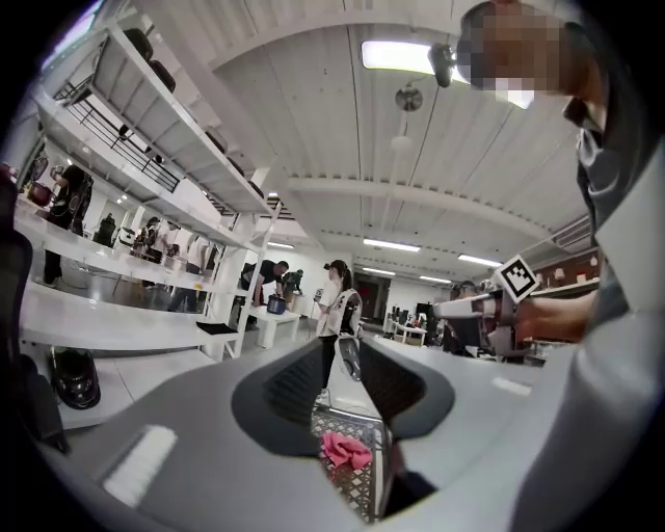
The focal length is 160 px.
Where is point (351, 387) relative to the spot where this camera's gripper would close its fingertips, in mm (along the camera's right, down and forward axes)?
(214, 1746, 1839)

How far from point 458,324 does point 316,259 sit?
5284mm

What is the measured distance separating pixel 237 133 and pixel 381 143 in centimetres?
168.7

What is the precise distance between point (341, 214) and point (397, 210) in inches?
46.77

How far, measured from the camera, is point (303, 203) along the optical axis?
3162 millimetres

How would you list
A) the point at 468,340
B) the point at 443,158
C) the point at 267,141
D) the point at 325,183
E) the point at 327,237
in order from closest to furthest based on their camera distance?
the point at 468,340 → the point at 443,158 → the point at 267,141 → the point at 325,183 → the point at 327,237

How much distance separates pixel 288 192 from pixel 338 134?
1407 millimetres

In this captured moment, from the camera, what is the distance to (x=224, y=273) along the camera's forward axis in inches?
60.26

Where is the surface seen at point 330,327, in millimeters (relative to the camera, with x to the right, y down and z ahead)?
(-53, 599, 1420)

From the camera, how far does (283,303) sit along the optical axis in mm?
2104

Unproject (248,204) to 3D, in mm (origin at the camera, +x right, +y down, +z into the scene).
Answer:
(-875, -607, 1384)

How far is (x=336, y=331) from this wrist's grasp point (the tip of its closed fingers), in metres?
1.405

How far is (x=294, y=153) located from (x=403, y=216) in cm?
224.0

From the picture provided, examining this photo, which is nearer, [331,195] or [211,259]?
[331,195]

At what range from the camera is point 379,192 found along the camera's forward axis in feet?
6.933

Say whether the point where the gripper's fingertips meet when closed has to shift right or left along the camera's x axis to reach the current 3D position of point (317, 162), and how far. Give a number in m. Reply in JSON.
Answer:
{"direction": "left", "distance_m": 0.285}

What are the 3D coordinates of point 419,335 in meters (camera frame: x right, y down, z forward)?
(2.405, 2.050, 4.021)

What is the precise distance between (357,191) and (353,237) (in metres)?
2.099

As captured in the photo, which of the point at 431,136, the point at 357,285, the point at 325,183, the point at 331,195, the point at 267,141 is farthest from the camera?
the point at 357,285

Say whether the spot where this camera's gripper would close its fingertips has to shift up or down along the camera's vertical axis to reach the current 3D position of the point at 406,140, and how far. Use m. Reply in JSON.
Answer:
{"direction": "up", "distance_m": 1.161}

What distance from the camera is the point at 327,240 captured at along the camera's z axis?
4840 mm

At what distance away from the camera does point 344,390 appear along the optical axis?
182.6cm

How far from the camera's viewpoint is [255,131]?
142.6 centimetres

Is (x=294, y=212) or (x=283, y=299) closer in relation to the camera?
(x=283, y=299)

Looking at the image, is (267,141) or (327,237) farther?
(327,237)

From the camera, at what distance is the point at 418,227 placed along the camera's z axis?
308.5 cm

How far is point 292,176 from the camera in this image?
7.797 feet
